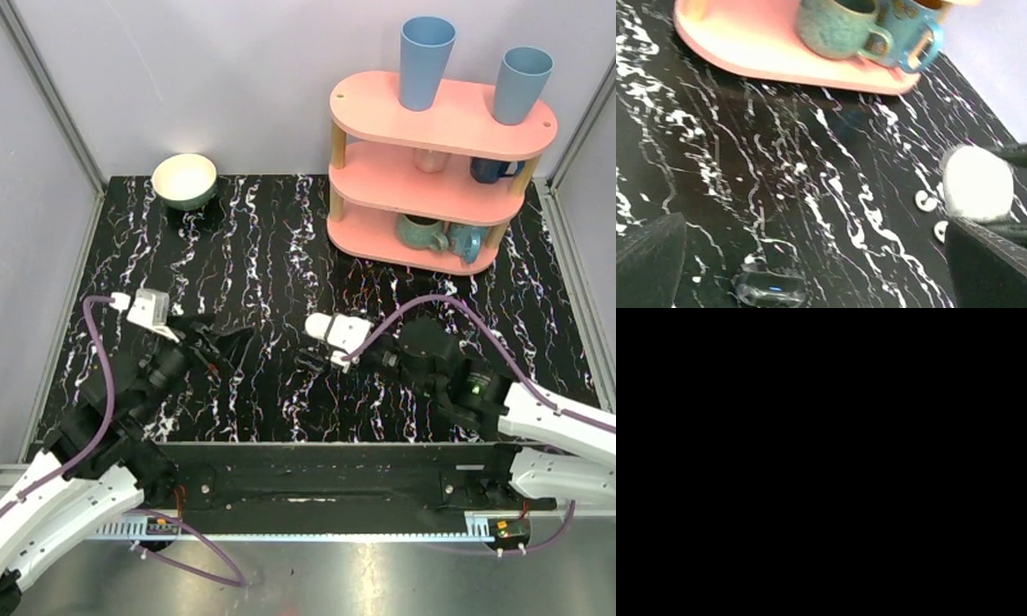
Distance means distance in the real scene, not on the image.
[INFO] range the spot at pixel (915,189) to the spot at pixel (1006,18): 443 mm
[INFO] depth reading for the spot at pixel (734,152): 511 mm
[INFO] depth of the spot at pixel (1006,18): 845 mm
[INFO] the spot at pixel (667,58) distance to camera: 557 mm
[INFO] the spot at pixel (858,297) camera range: 463 mm
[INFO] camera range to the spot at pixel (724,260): 425 mm
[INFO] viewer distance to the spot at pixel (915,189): 604 mm
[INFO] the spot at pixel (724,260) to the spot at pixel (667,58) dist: 274 mm
